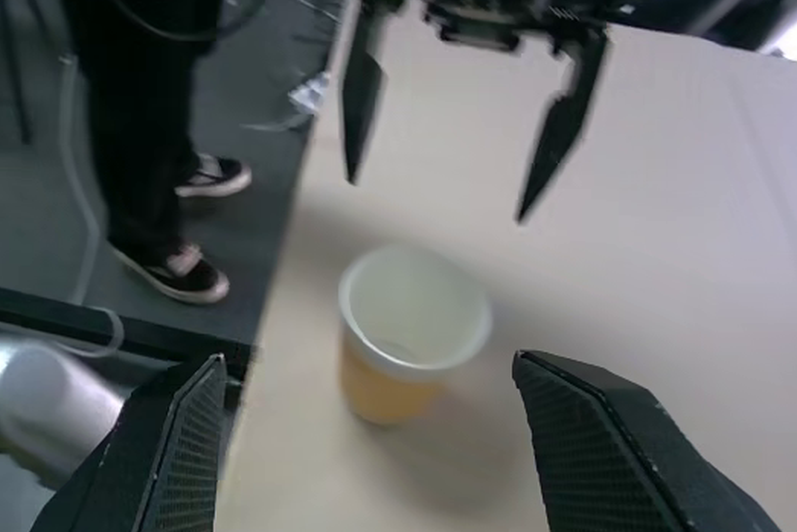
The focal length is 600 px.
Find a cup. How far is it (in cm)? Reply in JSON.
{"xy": [416, 316], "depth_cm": 30.9}
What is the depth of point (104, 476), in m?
0.068
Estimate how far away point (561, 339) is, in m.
0.381
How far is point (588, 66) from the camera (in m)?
0.227
